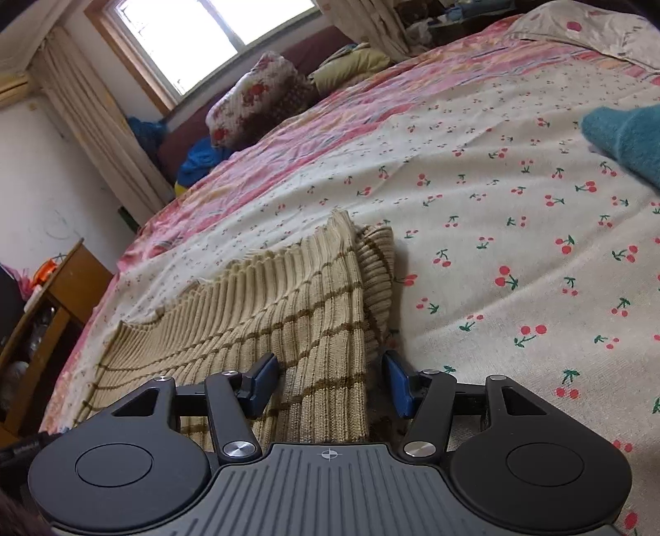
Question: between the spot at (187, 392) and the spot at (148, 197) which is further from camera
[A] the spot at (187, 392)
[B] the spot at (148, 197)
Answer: B

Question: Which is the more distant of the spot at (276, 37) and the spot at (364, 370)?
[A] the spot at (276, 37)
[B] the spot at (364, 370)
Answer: A

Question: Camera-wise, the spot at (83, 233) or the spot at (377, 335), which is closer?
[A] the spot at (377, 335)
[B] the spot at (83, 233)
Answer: A

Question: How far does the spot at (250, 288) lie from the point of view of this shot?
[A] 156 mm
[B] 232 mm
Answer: B

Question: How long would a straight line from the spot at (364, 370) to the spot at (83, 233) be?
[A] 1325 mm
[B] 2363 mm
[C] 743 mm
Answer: B

